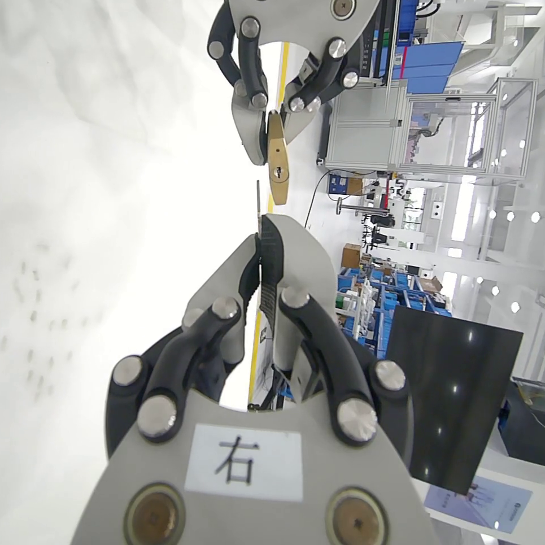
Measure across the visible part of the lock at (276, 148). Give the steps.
True span ≈ 5.6 cm
Opposite edges: (274, 110), (281, 204)
Span in the image = √((281 − 274)² + (204 − 110)²) = 94 px
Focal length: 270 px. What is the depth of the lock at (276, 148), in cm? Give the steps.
Depth = focal length × true span ÷ span in the image = 270 × 5.6 ÷ 94 = 16.1 cm
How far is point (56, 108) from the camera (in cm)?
17.9
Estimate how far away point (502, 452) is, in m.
2.36
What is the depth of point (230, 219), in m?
0.40
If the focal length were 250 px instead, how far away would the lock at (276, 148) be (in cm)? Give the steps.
Depth = focal length × true span ÷ span in the image = 250 × 5.6 ÷ 94 = 14.9 cm
